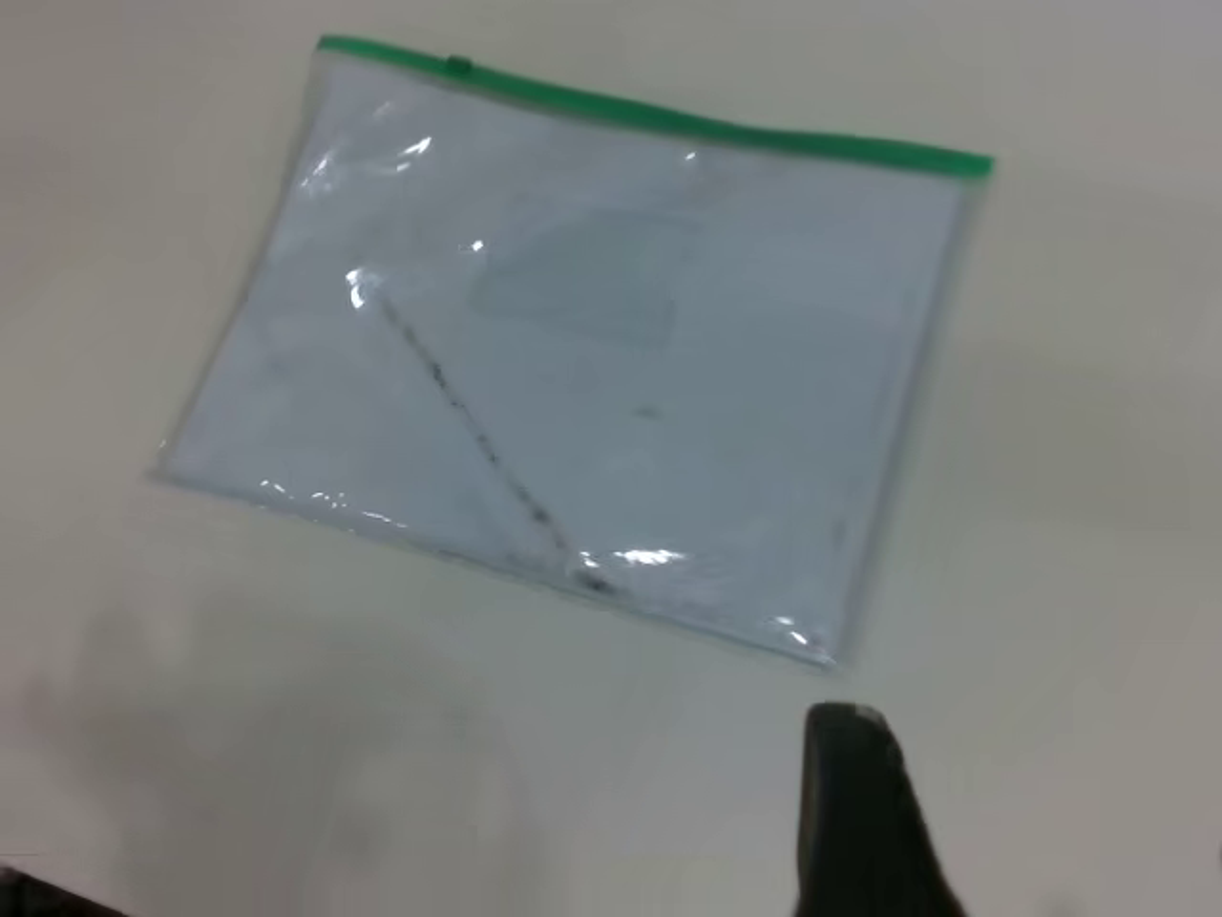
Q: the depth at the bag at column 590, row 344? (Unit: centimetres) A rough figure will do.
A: 50cm
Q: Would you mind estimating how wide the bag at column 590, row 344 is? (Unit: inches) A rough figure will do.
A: 12in
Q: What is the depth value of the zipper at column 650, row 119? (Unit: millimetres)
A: 534mm
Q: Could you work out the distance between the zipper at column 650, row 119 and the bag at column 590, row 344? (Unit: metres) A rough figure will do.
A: 0.12m
